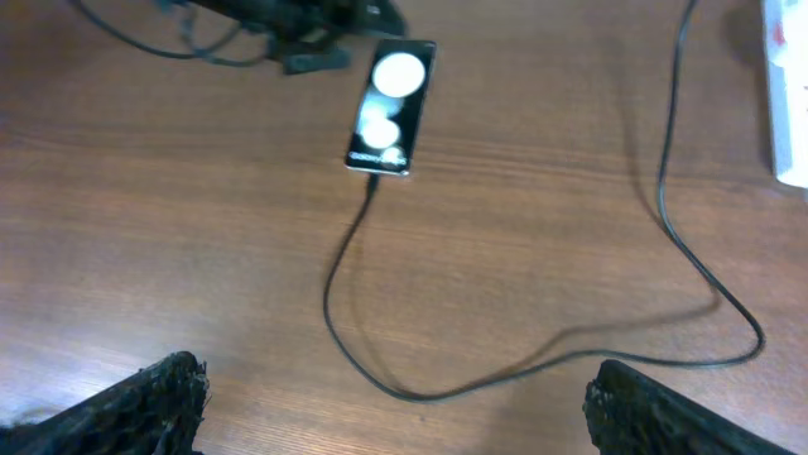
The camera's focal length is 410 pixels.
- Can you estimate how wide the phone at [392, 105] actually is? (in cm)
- 6.8 cm
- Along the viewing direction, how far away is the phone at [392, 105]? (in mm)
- 446 mm
